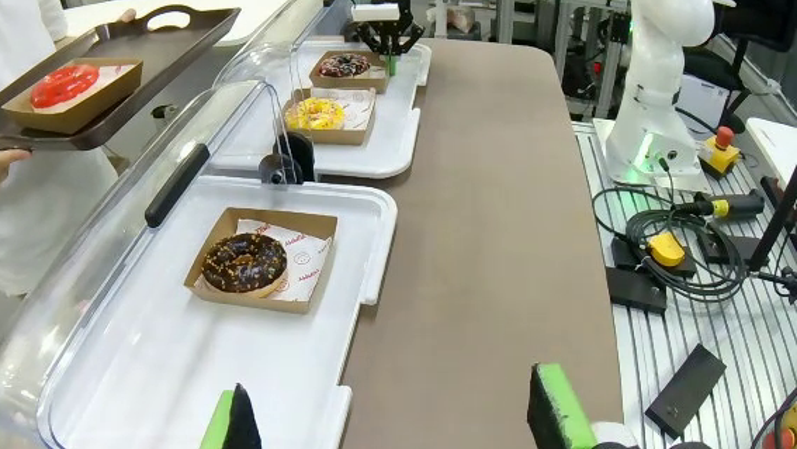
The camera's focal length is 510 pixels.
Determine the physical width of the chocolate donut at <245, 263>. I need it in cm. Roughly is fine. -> 9 cm
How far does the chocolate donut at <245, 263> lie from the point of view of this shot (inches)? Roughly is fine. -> 21 in
